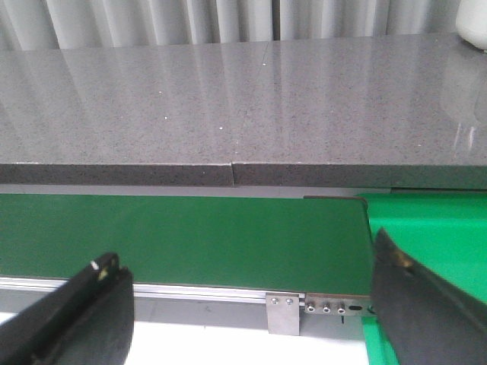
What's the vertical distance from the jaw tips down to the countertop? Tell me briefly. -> I'd estimate 19.5 centimeters.
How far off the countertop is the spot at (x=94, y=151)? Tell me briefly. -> It's 0.0 centimeters up.
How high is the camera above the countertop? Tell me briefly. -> The camera is at 28.7 centimeters.
